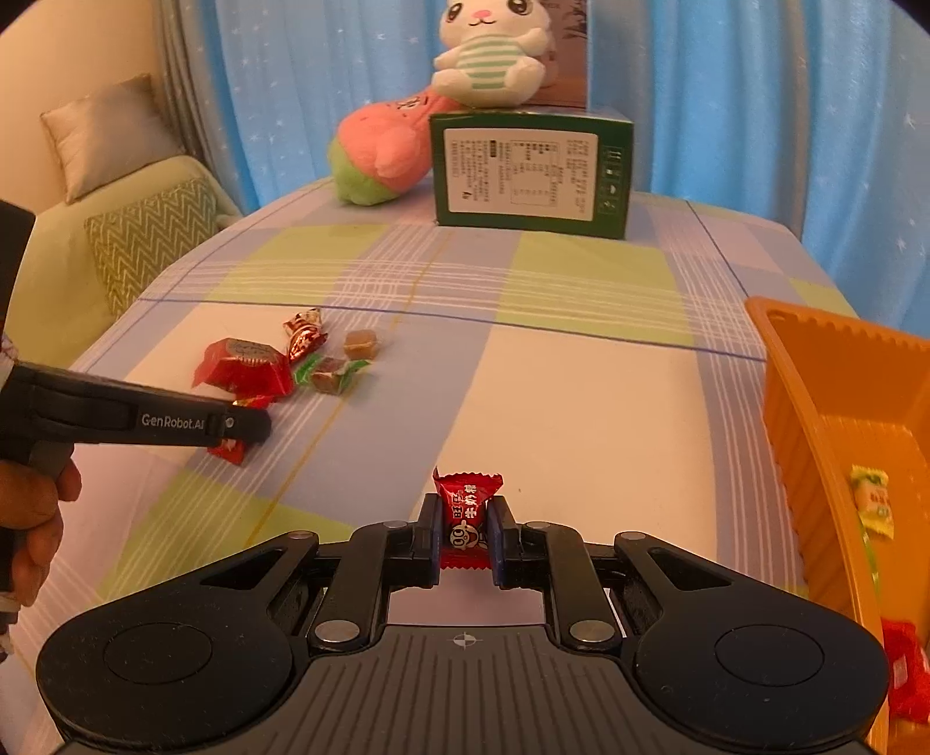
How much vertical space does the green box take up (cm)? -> 12.3
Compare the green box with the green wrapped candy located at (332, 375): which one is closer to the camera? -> green wrapped candy
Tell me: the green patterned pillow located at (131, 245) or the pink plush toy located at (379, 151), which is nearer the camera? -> pink plush toy
